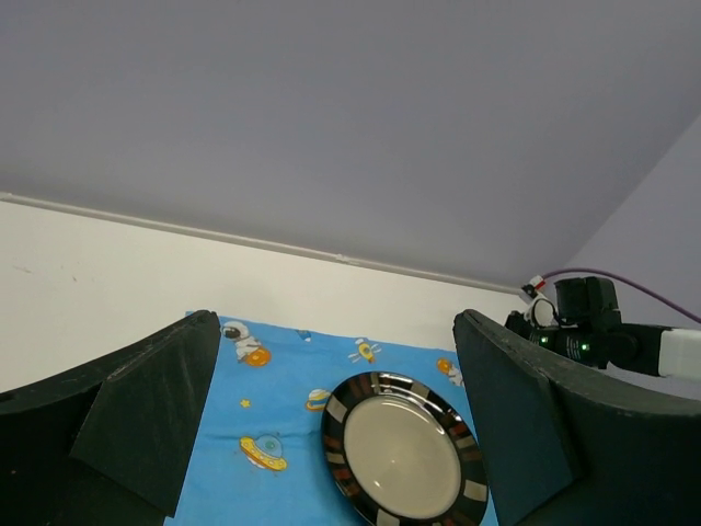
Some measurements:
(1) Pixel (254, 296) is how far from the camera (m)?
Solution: roughly 0.646 meters
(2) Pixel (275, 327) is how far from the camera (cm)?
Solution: roughly 61.2 centimeters
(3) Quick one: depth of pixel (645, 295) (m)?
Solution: roughly 0.842 meters
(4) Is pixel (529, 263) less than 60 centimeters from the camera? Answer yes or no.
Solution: no
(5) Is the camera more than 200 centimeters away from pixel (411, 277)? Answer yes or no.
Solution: no
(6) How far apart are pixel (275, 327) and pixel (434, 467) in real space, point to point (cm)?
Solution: roughly 28.0 centimeters
